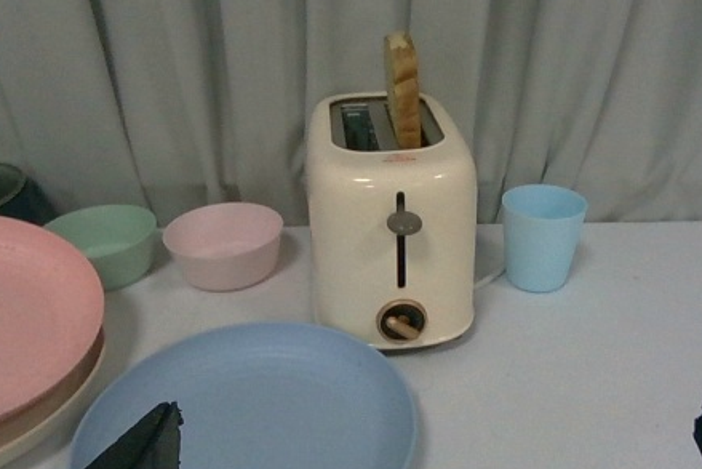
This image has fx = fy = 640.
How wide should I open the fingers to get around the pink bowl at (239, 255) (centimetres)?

11.2 centimetres

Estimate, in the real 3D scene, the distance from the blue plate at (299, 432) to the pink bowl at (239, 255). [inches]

8.2 inches

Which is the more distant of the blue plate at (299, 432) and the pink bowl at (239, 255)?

the pink bowl

